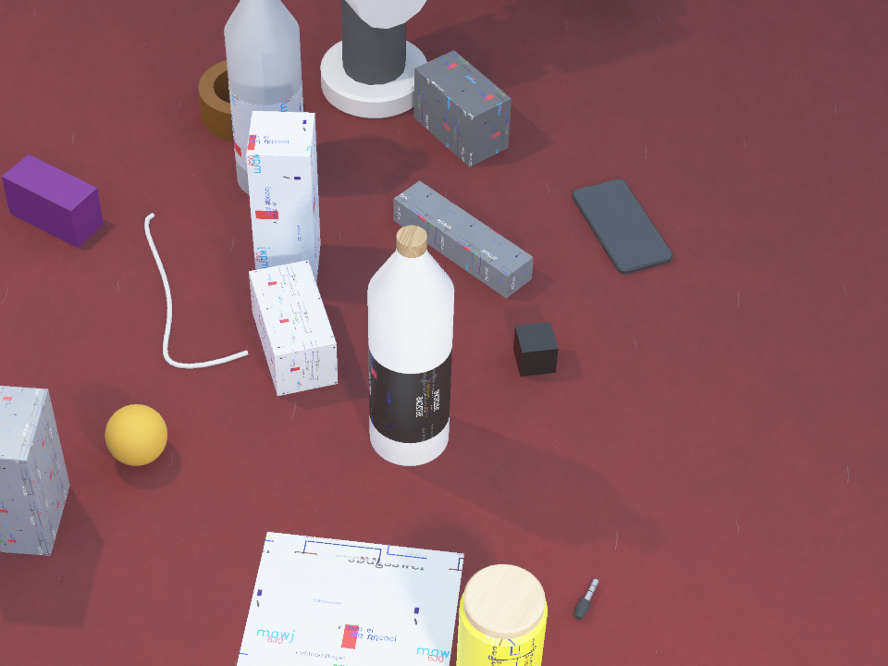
How far is the box at 464,239 located from the jar at 501,619? No need to be exact.
Answer: 0.6 m
Identify the one closer to the camera: the spot at 630,195 or the jar at 501,619.
Answer: the jar at 501,619
How far are the spot at 262,71 and the ball at 136,435 from each other? No need to be exact.
Answer: 0.5 m
Checking: how far is the spot at 518,336 from the spot at 770,521? No need to be exact.
Answer: 0.4 m
What distance is the box at 464,239 from the camera at? No need to be exact.
Answer: 2.1 m
What's the camera's distance to the ball at 136,435? No need to be exact.
Answer: 1.9 m
Does the gap between the lens and the spot at 73,210 exceed 3 m? (Y/N)
Answer: N
What depth does the camera see the spot at 260,231 at? No need to be exact.
Answer: 2.0 m
